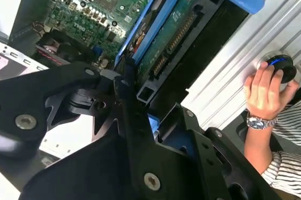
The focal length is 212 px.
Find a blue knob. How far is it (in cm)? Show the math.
Location: (283, 67)
Edges: (276, 55), (290, 80)
Span in the image = √((290 − 276)² + (80 − 55)²) = 29 px
Physical span ≈ 6.3 cm
Depth = focal length × physical span / span in the image = 212 × 6.3 / 29 = 46.1 cm
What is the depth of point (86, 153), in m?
0.070
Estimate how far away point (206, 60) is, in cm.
11.5
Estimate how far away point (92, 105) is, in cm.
11.0
